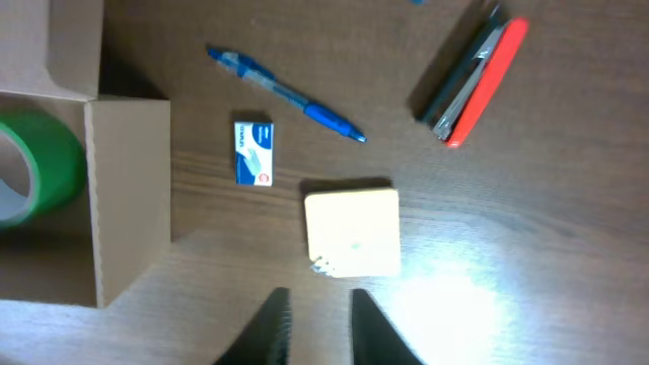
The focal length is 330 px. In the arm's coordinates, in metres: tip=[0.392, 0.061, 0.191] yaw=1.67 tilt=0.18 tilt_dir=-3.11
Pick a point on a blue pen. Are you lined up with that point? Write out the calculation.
Blue pen: pixel (235, 61)
Going straight down, the gripper lands at: (320, 165)
Gap right in the image ≈ -0.067 m
Gap up in the image ≈ 0.086 m
Image right, in the arm's axes = (cos(yaw), sin(yaw)) = (cos(1.67), sin(1.67)) = (-0.099, 0.995)
Image up, in the arm's axes = (-sin(yaw), cos(yaw)) = (-0.995, -0.099)
Move = gap right × image right + gap up × image up = -0.067 × (-0.099, 0.995) + 0.086 × (-0.995, -0.099) = (-0.079, -0.075) m
Target = tip + move = (0.392, 0.061) + (-0.079, -0.075) = (0.313, -0.014) m
Distance to move = √((-0.079)² + (-0.075)²) = 0.109 m
Lined up (within 0.02 m)? 0.109 ≥ 0.02, so no
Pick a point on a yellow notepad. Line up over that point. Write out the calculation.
Yellow notepad: pixel (352, 217)
Going straight down, the gripper lands at: (320, 165)
Gap right in the image ≈ 0.028 m
Gap up in the image ≈ -0.043 m
Image right, in the arm's axes = (cos(yaw), sin(yaw)) = (cos(1.67), sin(1.67)) = (-0.099, 0.995)
Image up, in the arm's axes = (-sin(yaw), cos(yaw)) = (-0.995, -0.099)
Move = gap right × image right + gap up × image up = 0.028 × (-0.099, 0.995) + (-0.043) × (-0.995, -0.099) = (0.040, 0.032) m
Target = tip + move = (0.392, 0.061) + (0.040, 0.032) = (0.432, 0.093) m
Distance to move = √(0.040² + 0.032²) = 0.051 m
Lined up to begin with (within 0.02 m)? 0.051 ≥ 0.02, so no
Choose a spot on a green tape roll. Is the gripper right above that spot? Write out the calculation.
Green tape roll: pixel (44, 140)
Going straight down, the gripper lands at: (320, 165)
Gap right in the image ≈ -0.214 m
Gap up in the image ≈ 0.026 m
Image right, in the arm's axes = (cos(yaw), sin(yaw)) = (cos(1.67), sin(1.67)) = (-0.099, 0.995)
Image up, in the arm's axes = (-sin(yaw), cos(yaw)) = (-0.995, -0.099)
Move = gap right × image right + gap up × image up = -0.214 × (-0.099, 0.995) + 0.026 × (-0.995, -0.099) = (-0.005, -0.216) m
Target = tip + move = (0.392, 0.061) + (-0.005, -0.216) = (0.387, -0.155) m
Distance to move = √((-0.005)² + (-0.216)²) = 0.216 m
Lined up (within 0.02 m)? 0.216 ≥ 0.02, so no
